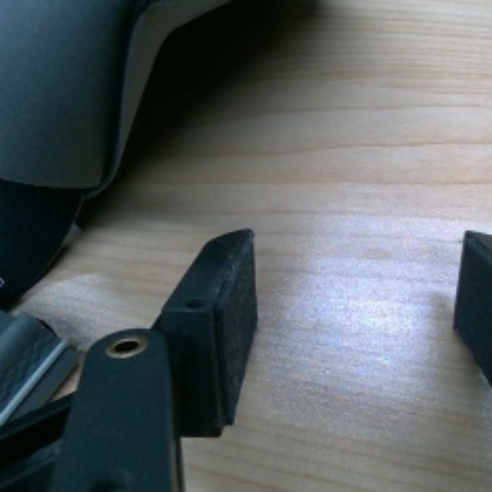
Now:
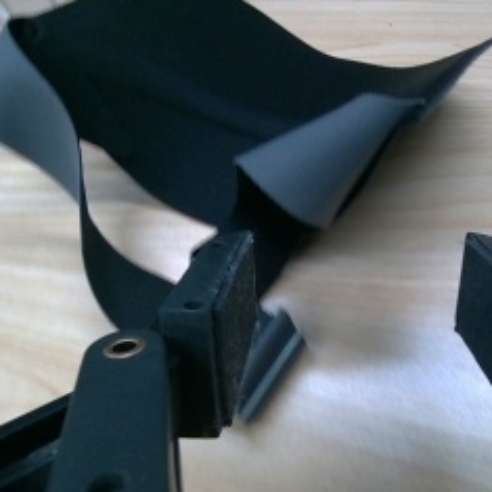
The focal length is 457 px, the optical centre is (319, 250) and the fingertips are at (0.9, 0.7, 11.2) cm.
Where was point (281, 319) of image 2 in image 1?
[23, 327]
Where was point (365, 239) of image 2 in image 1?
[191, 197]
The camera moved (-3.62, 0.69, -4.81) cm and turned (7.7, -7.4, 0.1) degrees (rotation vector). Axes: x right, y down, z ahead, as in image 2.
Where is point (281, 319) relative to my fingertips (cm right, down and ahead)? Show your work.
In image 1: (23, 327)
Lens distortion: small
Without the rotation = (23, 327) rotated by (-7.7, 7.4, -0.1) degrees = (93, 385)
Disparity in x = 93 - 281 = -188 px
Pixels from centre = 93 - 319 = -226 px
Depth = (focal length * move right - pixels from centre * move ahead) / disparity = (457 * (-3.62) - (-226) * (-4.81)) / (-188) = (-1654.34 - 1087.06) / (-188) = -2741.4 / (-188) = 14.6 cm
Right of the camera = (x - centre x) * depth / focal length = (281 - 319) * 14.6 / 457 = -1.2 cm
Down from the camera = (y - centre y) * depth / focal length = (319 - 250) * 14.6 / 457 = 2.2 cm
Offset = (right, down, depth) - fingertips = (-1.2, 2.2, 14.6) - (0.9, 0.7, 11.2) = (-2.1, 1.5, 3.4) cm
Would the fingertips close on that exact spot? no
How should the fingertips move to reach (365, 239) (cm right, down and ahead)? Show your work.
In image 1: (191, 197)
Lens distortion: small
Without the rotation = (191, 197) rotated by (-7.7, 7.4, -0.1) degrees = (253, 259)
Disparity in x = 253 - 365 = -112 px
Pixels from centre = 253 - 319 = -66 px
Depth = (focal length * move right - pixels from centre * move ahead) / disparity = (457 * (-3.62) - (-66) * (-4.81)) / (-112) = (-1654.34 - 317.46) / (-112) = -1971.8 / (-112) = 17.6 cm
Right of the camera = (x - centre x) * depth / focal length = (365 - 319) * 17.6 / 457 = 1.8 cm
Down from the camera = (y - centre y) * depth / focal length = (239 - 250) * 17.6 / 457 = -0.4 cm
Offset = (right, down, depth) - fingertips = (1.8, -0.4, 17.6) - (0.9, 0.7, 11.2) = (0.9, -1.1, 6.4) cm
Would the fingertips close on that exact spot? no
